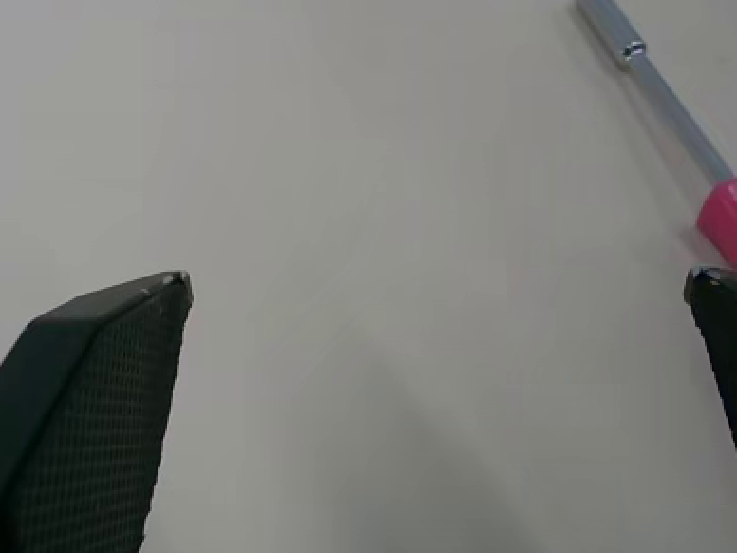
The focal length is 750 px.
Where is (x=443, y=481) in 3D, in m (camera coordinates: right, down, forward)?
(0.016, 0.044, 0.162)

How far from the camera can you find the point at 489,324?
0.180 m

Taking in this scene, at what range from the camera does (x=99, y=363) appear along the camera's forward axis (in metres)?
0.072

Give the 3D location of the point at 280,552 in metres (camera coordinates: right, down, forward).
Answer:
(-0.018, 0.056, 0.156)

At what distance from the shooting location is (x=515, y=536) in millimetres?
154

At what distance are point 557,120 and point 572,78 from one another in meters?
0.017

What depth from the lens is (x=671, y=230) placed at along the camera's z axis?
0.617ft

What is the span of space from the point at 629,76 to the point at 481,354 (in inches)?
3.92

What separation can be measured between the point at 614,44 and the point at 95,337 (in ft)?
0.635

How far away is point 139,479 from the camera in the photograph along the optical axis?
0.277 ft

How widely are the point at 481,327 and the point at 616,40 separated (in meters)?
0.103

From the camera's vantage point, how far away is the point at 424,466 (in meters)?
0.165

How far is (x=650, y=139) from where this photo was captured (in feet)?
0.665

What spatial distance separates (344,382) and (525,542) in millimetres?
52

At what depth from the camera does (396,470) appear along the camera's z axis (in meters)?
0.165

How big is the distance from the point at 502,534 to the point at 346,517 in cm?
3.2

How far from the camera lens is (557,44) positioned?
0.738 ft

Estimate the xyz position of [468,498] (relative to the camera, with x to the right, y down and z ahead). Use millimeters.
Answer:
(21, 47, 160)
